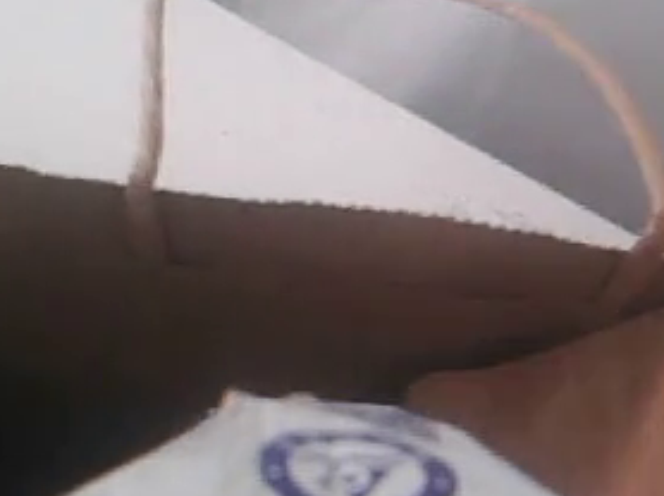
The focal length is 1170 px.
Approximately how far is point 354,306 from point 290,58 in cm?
41.5

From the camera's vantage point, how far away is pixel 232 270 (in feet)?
0.575

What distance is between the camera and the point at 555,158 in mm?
662

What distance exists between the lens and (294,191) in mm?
531

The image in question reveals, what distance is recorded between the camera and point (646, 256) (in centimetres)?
17.3

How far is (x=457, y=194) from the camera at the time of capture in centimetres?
55.3

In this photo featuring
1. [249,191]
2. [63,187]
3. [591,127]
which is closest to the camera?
[63,187]

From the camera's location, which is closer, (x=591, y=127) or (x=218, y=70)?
(x=218, y=70)

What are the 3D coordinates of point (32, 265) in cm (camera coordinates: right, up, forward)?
(-4.4, -0.3, 17.3)

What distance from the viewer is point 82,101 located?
53.4cm

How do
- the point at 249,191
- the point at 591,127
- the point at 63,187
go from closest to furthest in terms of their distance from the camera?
the point at 63,187 < the point at 249,191 < the point at 591,127

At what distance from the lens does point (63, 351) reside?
191mm

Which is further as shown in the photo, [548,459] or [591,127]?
[591,127]

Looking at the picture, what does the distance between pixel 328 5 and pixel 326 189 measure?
18.3 centimetres

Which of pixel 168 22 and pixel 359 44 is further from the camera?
pixel 359 44

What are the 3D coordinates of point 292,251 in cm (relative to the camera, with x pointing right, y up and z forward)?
(-0.6, -0.1, 17.3)

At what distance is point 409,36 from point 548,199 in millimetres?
147

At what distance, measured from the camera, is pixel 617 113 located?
603 millimetres

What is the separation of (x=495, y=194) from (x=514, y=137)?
11.8 centimetres

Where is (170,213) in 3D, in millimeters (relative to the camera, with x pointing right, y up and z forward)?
(-23, 5, 166)

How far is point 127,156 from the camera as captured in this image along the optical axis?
0.519 meters

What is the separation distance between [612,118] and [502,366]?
1.505ft

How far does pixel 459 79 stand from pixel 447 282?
1.622 feet
